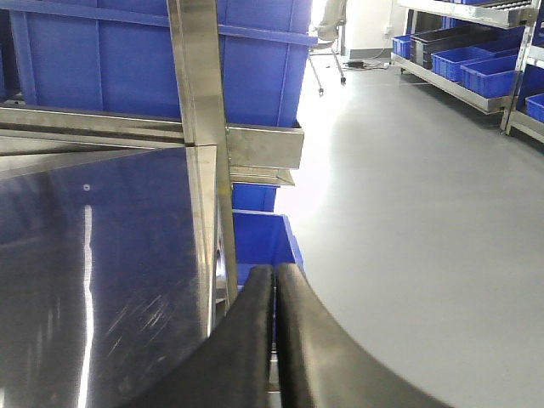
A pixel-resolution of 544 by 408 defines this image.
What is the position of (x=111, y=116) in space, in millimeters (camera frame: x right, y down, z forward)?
(-249, -120, 661)

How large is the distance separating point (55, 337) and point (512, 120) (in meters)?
3.167

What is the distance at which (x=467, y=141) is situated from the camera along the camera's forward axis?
9.172ft

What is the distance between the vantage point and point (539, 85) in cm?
279.7

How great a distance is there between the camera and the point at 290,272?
0.110 metres

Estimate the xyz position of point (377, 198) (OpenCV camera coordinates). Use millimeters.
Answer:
(539, 30, 2123)

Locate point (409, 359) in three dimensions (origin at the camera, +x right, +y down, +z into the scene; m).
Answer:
(0.404, 0.490, 1.240)

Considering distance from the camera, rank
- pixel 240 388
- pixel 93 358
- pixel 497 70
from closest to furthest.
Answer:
pixel 240 388, pixel 93 358, pixel 497 70

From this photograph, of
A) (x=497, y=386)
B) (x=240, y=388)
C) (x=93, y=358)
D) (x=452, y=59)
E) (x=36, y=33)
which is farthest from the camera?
(x=452, y=59)

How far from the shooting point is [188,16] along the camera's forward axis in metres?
0.560

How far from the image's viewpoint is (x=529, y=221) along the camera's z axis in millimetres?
1913

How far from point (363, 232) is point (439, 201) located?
0.514 m

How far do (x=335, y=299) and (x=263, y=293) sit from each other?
1.442m

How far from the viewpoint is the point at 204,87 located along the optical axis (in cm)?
60.5

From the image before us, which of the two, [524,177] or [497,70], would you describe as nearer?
[524,177]

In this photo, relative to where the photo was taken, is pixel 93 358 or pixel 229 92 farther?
pixel 229 92

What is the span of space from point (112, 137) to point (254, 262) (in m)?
0.740

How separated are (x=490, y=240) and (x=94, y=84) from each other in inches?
66.06

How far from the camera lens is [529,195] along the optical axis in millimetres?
2133

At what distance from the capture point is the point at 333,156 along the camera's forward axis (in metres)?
2.616

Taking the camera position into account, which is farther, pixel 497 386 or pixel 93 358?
pixel 497 386

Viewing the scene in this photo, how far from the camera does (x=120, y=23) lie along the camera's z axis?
2.096 feet

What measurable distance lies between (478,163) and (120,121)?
2341mm
